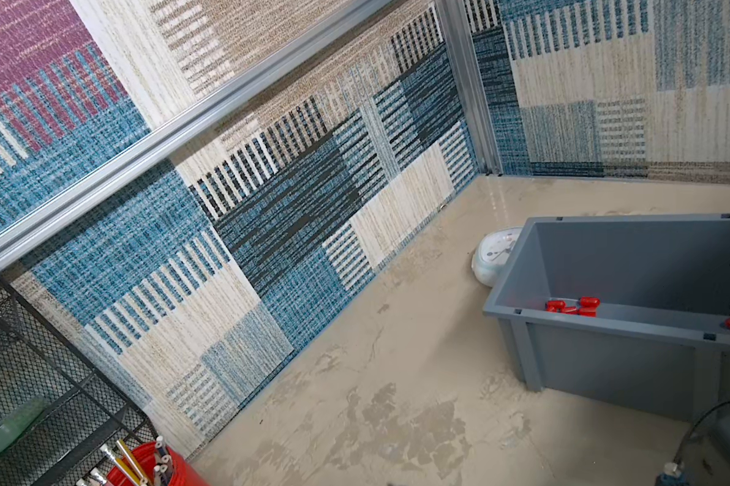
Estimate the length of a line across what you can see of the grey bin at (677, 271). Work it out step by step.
Real size ~ 17.9 cm
Edges: (663, 215), (667, 415)
Size in the image = sqrt((667 - 663)**2 + (415 - 215)**2) = 200 px
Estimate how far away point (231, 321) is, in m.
0.655
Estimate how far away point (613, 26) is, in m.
0.583
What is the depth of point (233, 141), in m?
0.601
